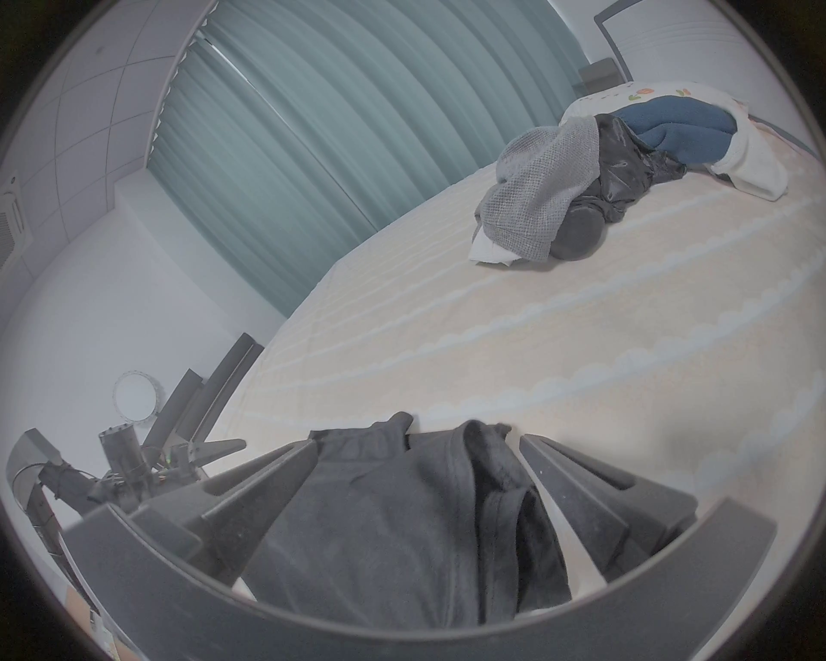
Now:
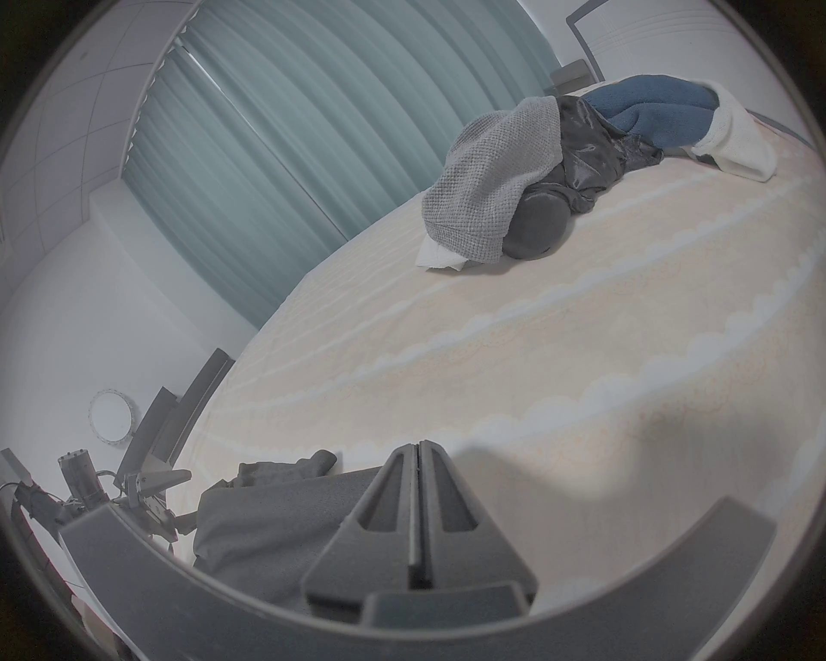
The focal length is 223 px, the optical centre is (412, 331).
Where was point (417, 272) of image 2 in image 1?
[467, 265]
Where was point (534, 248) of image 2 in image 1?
[575, 252]
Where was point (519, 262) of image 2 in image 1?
[561, 262]
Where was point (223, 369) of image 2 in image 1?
[251, 353]
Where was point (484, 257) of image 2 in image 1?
[535, 257]
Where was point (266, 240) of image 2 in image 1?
[295, 229]
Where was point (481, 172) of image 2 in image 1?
[536, 186]
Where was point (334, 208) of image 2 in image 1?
[364, 198]
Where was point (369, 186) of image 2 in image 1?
[399, 178]
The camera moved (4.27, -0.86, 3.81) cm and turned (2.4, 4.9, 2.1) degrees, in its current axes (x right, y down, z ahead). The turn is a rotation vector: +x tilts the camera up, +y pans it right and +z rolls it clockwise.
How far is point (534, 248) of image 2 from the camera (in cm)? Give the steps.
Match in image 1: (575, 252)
Lens distortion: too large to triangulate
Estimated depth ≈ 16.1 cm
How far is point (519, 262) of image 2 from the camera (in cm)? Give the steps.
Match in image 1: (561, 262)
Lens distortion: too large to triangulate
Estimated depth ≈ 17.7 cm
